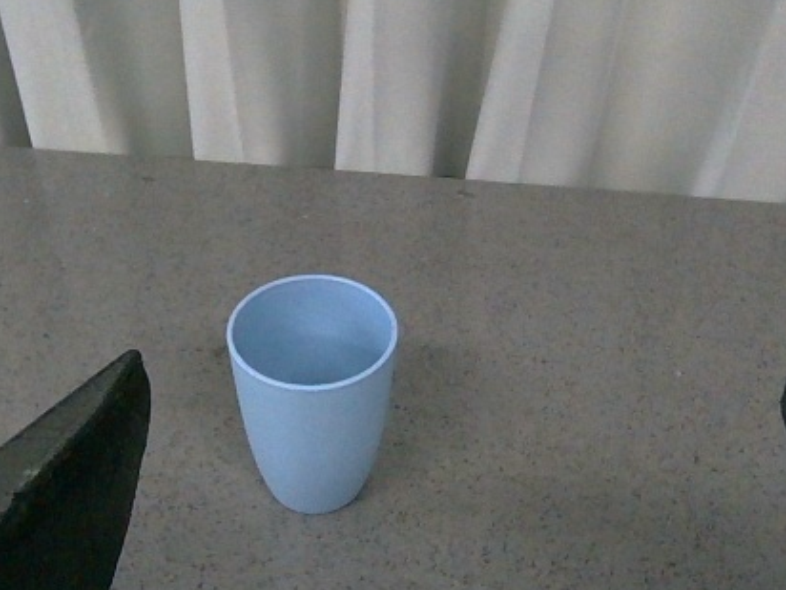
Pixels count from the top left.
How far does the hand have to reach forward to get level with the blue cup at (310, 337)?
239 mm in the pointing direction.

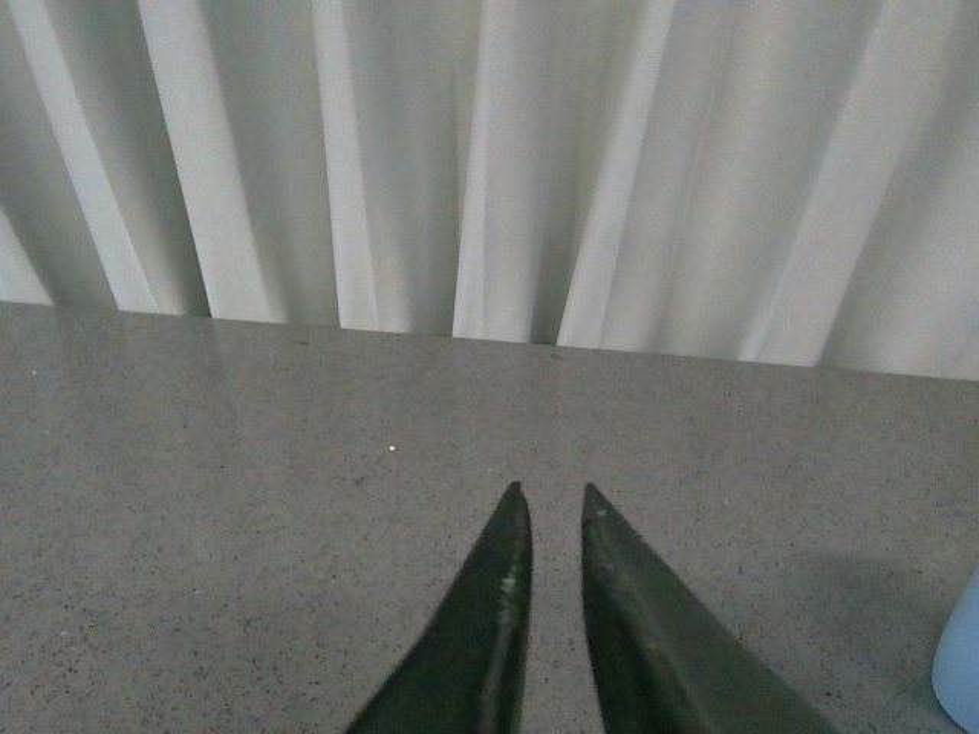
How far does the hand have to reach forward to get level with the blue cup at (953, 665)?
130 mm in the pointing direction.

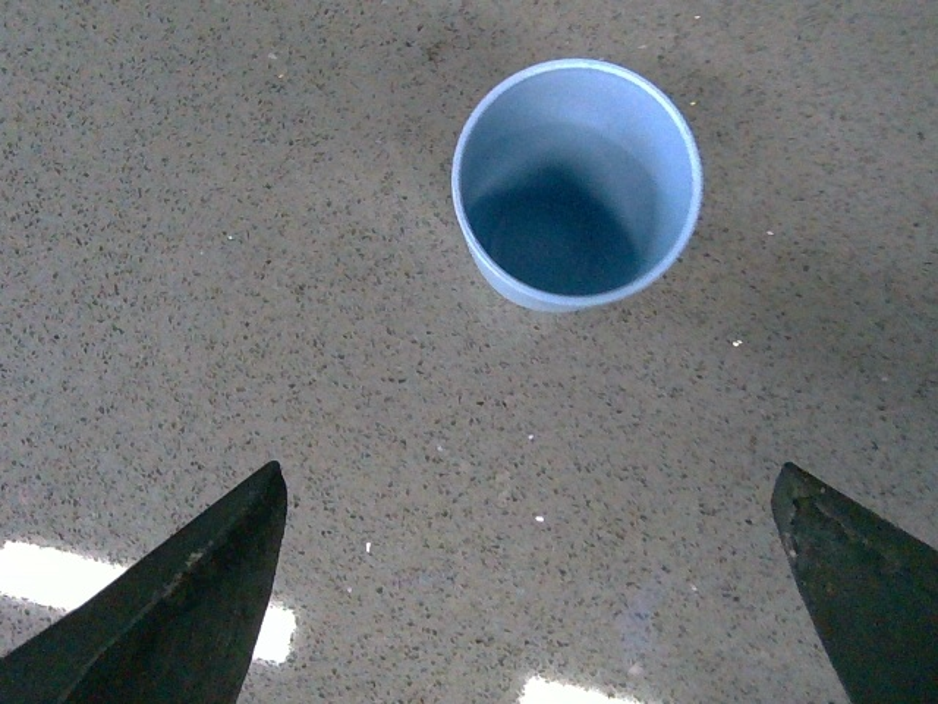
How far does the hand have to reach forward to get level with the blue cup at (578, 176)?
186 mm in the pointing direction.

